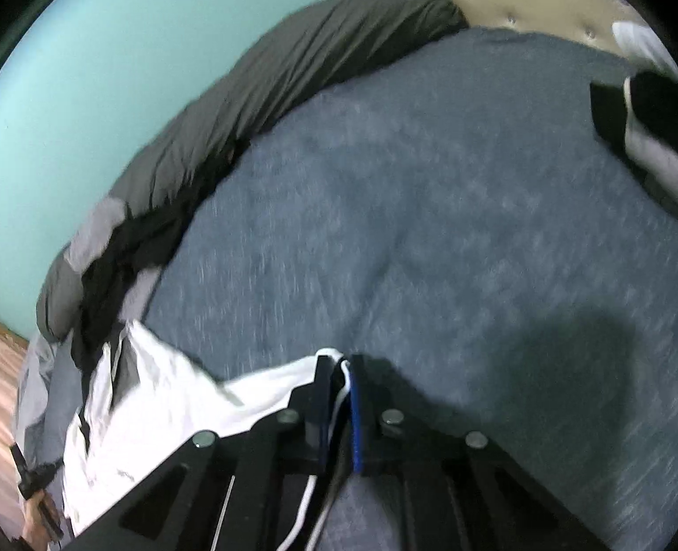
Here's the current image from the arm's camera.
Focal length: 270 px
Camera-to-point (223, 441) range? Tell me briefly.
Maybe 6.8 cm.
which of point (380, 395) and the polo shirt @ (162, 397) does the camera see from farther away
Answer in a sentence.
The polo shirt @ (162, 397) is more distant.
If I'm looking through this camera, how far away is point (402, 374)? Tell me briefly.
Roughly 11.7 cm.
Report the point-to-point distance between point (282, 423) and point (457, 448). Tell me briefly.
roughly 5.5 cm
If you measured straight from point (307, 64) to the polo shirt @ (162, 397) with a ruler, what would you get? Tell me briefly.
Close to 57.6 cm.
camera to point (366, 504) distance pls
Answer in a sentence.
Its depth is about 8.6 cm.
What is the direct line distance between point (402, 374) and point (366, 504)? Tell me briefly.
About 6.4 cm apart.
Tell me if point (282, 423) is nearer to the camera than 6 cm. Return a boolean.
False
